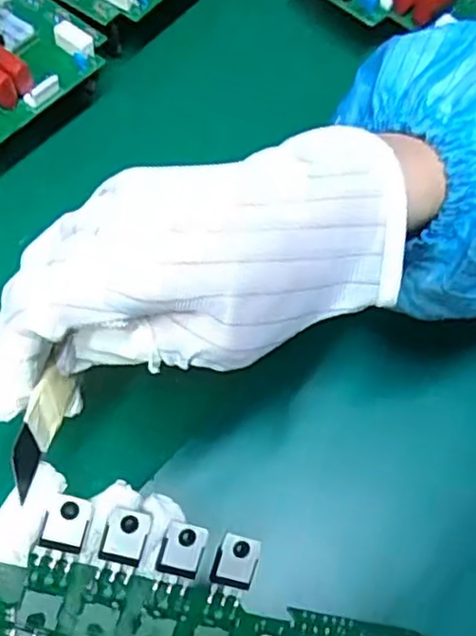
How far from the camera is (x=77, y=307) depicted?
0.210 meters

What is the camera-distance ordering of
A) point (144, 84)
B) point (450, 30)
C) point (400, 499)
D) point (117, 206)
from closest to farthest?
point (117, 206) → point (450, 30) → point (400, 499) → point (144, 84)

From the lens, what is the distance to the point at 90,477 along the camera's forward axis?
302mm

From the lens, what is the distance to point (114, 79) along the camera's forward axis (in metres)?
0.438

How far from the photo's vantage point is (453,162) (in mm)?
269

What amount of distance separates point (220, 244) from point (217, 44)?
0.290 meters

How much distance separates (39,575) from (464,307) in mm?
198

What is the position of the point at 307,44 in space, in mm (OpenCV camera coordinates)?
(39, -164, 476)

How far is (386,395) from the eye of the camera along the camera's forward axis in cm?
34.7

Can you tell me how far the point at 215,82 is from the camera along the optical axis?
46.8cm

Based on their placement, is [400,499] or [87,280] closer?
[87,280]

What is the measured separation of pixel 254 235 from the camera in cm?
22.9

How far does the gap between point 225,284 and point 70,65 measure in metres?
0.231

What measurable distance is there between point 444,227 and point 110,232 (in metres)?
0.125

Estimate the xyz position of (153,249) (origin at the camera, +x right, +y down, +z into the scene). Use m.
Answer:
(-0.027, -0.020, 0.217)

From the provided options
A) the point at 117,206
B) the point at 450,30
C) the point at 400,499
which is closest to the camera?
the point at 117,206

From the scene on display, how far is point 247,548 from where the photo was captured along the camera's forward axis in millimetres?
248

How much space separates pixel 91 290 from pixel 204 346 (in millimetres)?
44

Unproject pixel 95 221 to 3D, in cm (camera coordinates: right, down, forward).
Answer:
(-4.9, -3.1, 23.4)

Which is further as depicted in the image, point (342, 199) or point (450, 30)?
point (450, 30)

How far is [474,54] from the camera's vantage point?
28.9cm

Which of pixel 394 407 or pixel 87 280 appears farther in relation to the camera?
pixel 394 407

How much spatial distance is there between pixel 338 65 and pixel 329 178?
0.238 metres
